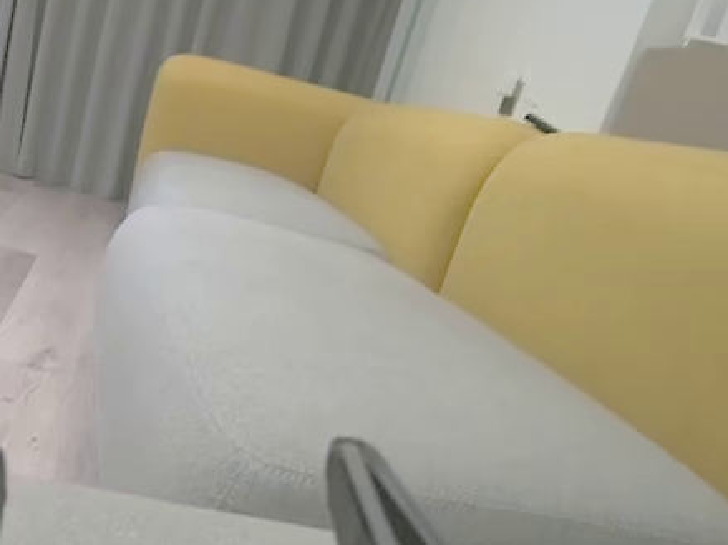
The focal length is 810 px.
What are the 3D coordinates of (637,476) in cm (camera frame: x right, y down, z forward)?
(24.1, 18.5, 78.4)

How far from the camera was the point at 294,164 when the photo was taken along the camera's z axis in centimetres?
289.7

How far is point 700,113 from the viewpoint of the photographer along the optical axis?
68.67 inches

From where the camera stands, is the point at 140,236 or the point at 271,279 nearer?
the point at 271,279

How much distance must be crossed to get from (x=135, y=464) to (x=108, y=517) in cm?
36.2

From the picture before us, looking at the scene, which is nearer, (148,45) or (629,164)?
(629,164)

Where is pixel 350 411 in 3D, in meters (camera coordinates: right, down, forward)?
(-0.011, 0.115, 0.685)

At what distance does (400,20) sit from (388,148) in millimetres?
1551

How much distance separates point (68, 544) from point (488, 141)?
5.233 feet

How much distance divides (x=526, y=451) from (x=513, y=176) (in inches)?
38.38

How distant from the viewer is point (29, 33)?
3348 mm

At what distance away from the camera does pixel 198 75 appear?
111.74 inches

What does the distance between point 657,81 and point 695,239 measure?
0.873m

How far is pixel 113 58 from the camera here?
11.385 ft

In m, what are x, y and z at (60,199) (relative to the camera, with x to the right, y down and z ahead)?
(-1.208, -0.313, 3.169)

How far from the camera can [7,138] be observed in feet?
11.171

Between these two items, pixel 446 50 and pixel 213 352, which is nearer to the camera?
pixel 213 352

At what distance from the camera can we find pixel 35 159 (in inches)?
135.90

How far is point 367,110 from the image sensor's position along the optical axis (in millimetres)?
2745

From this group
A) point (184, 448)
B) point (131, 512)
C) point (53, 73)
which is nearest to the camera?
point (131, 512)

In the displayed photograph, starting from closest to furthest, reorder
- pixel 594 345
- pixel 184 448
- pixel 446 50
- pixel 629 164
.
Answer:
pixel 184 448, pixel 594 345, pixel 629 164, pixel 446 50

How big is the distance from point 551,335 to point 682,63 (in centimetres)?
78.0

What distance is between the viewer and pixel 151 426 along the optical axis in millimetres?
717
